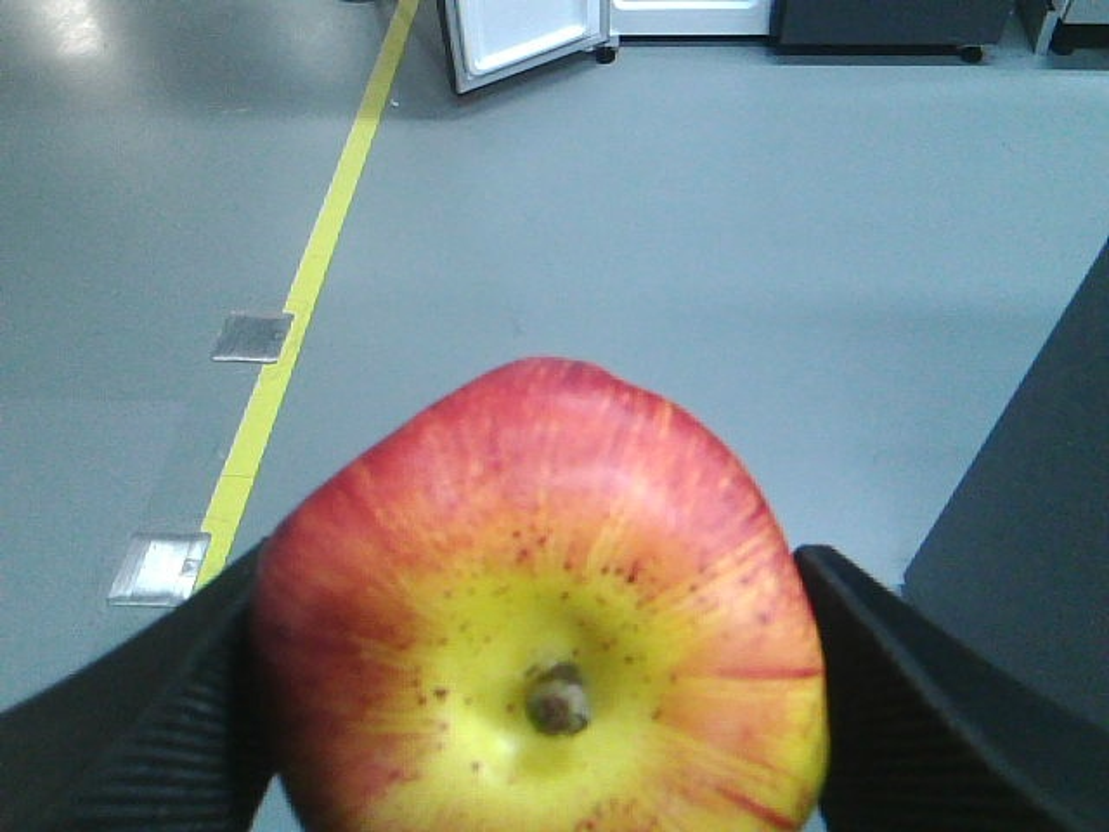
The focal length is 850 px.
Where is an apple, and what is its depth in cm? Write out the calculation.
Pixel: (532, 619)
Opposite edges: (257, 594), (803, 594)
Apparent size = 803 - 257 = 546 px
Real size ≈ 6.5 cm
Distance = focal length * real size / apparent size = 850 * 6.5 / 546 = 10.1 cm
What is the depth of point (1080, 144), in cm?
172.8
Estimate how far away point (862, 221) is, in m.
1.624
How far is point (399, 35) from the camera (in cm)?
213.9
